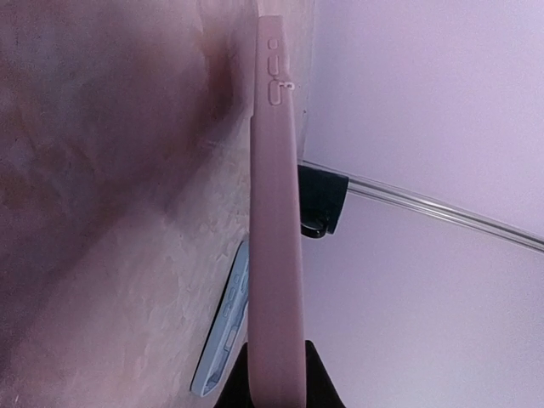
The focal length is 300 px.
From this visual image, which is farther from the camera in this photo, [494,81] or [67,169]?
[494,81]

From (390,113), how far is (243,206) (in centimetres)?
32.0

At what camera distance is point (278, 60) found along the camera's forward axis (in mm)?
97

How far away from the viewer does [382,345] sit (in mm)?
530

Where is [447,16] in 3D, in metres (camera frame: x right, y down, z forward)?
(0.194, -0.209, 0.249)

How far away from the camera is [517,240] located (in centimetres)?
58.0

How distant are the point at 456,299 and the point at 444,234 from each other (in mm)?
154

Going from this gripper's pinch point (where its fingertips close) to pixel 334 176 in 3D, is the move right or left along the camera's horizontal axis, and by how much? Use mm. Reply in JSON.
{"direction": "right", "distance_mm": 87}

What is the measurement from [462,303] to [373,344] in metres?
0.227

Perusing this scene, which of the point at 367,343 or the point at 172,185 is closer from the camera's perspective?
the point at 172,185

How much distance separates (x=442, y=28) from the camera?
10.48 inches

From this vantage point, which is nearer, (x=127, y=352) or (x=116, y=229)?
(x=116, y=229)

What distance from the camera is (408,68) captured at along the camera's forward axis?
34.1 centimetres

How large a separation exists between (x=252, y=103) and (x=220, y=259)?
0.113 meters

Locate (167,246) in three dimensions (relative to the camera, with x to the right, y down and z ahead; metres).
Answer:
(-0.047, 0.019, 0.126)

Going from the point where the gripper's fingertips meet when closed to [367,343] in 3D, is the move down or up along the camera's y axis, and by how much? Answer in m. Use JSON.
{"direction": "down", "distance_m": 0.226}

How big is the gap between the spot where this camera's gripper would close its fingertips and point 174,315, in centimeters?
8.2

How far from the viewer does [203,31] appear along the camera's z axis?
0.329 feet

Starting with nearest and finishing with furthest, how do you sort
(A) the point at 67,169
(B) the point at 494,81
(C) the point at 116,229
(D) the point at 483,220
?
(A) the point at 67,169, (C) the point at 116,229, (B) the point at 494,81, (D) the point at 483,220

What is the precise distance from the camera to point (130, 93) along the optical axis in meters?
0.076

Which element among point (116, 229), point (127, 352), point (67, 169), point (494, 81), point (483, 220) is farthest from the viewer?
point (483, 220)

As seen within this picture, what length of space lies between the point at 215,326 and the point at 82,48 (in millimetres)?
234

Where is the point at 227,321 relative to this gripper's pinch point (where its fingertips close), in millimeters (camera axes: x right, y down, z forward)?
(-42, 53, 156)

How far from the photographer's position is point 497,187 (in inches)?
18.99

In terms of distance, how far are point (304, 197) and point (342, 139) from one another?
19.1 cm

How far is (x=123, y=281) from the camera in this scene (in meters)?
0.097

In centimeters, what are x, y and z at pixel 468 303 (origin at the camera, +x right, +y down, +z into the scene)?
(43.5, 22.1, 54.5)
